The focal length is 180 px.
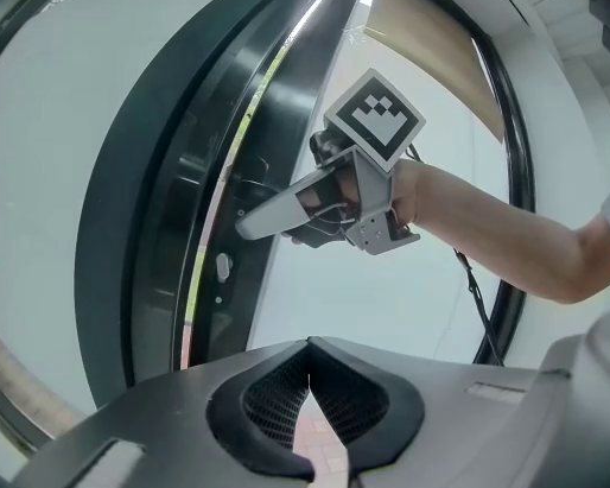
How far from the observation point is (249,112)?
0.205m

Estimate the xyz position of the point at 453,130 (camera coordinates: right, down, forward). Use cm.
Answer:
(35.3, -26.8, 30.6)

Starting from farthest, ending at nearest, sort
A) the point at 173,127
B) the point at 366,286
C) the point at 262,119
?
the point at 366,286
the point at 262,119
the point at 173,127

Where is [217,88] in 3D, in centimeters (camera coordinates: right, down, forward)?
(-7.7, -13.8, 11.9)

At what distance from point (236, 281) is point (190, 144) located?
0.159m

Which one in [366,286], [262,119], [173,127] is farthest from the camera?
[366,286]

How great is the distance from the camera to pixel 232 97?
0.414 ft

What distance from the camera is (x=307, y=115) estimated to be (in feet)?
0.738

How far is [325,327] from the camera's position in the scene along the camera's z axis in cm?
25.7

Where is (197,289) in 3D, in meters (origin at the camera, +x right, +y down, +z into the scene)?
(-0.133, 0.057, 0.200)

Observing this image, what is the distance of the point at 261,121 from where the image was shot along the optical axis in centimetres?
21.0

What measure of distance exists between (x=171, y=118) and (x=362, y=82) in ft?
0.524

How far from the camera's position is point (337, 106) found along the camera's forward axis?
119 millimetres

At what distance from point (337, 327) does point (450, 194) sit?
9.11 inches

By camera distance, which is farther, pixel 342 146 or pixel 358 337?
pixel 358 337

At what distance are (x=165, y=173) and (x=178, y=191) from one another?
0.018 meters

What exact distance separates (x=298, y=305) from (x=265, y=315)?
4.8 cm

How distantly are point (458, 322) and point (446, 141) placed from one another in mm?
417

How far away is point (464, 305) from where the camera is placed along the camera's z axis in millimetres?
333

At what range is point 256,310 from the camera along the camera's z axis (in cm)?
22.4

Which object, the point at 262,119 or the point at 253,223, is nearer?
the point at 253,223

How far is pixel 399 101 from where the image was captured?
0.385ft
